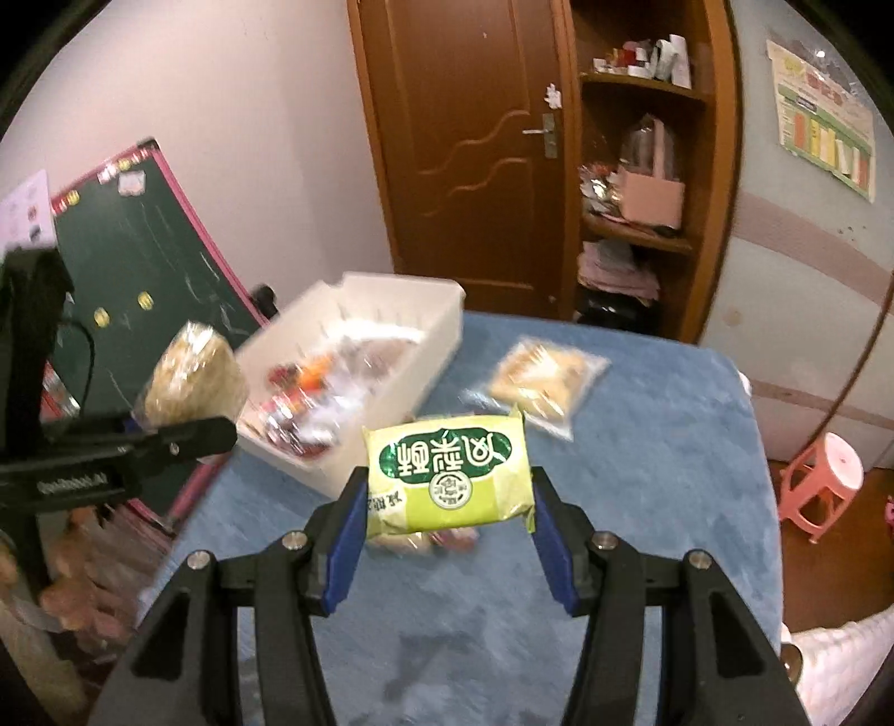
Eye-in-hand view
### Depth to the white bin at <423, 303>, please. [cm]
Close to 49.5cm.

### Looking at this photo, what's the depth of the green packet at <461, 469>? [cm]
Depth: 10.9cm.

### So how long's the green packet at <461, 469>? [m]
Probably 0.054m.

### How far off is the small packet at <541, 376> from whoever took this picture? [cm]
Its depth is about 38.3cm.

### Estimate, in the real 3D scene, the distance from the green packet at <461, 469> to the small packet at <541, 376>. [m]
approx 0.296m

